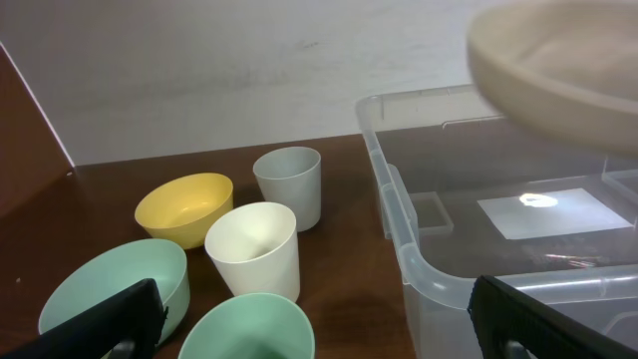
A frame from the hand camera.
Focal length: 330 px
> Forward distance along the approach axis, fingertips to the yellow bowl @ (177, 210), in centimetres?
About 30.9 centimetres.
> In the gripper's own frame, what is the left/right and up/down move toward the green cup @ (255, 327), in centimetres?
Left by 4.2 centimetres; down by 11.1 centimetres.
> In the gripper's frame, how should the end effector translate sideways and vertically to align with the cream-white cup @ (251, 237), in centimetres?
Left by 6.5 centimetres; down by 11.3 centimetres.
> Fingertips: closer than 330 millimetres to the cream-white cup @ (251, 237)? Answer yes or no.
Yes.
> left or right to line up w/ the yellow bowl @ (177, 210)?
Left.
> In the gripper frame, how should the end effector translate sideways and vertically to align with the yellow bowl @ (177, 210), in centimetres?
Left by 19.6 centimetres; down by 16.1 centimetres.
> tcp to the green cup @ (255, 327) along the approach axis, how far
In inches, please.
About 3.1 inches.
